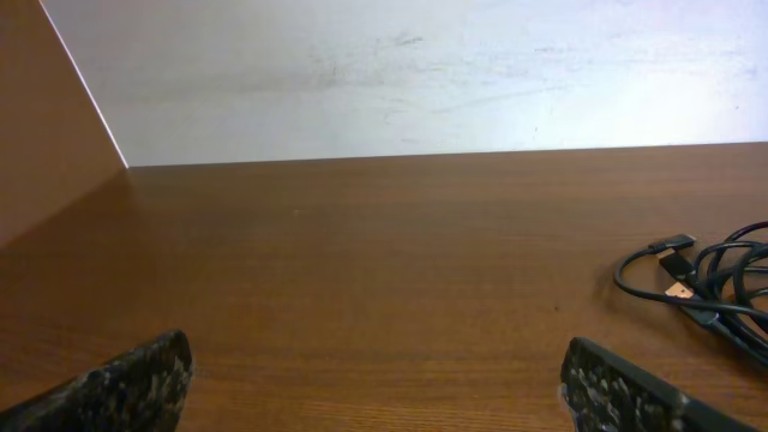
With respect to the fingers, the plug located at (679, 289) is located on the right.
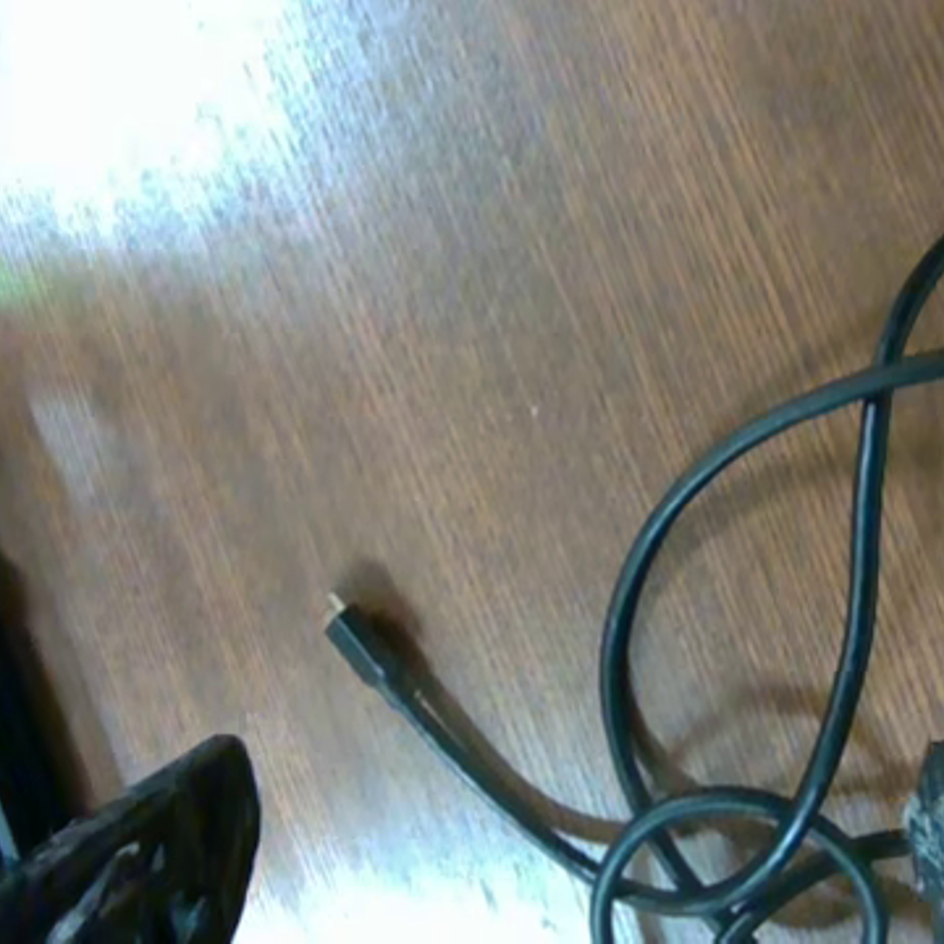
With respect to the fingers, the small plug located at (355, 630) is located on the left.
